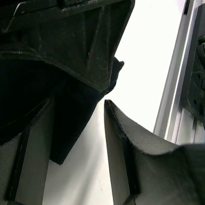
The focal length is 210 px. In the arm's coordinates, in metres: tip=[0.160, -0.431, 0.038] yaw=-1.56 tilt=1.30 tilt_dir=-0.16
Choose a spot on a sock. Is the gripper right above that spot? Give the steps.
Sock: at (71, 125)
Where the gripper would land: (64, 109)
Error right in the picture ≈ 0.008 m
Error up in the picture ≈ -0.011 m
Picture right, in the arm's axes = (cos(yaw), sin(yaw)) = (cos(-1.56), sin(-1.56)) = (0.011, -1.000)
Picture up, in the arm's axes = (-sin(yaw), cos(yaw)) = (1.000, 0.011)
Move = error right × picture right + error up × picture up = 0.008 × (0.011, -1.000) + (-0.011) × (1.000, 0.011) = (-0.011, -0.008) m
Goal = tip + move = (0.160, -0.431) + (-0.011, -0.008) = (0.149, -0.439) m
Length of the move = √((-0.011)² + (-0.008)²) = 0.014 m
Lined up (within 0.02 m)? 0.014 < 0.02, so yes
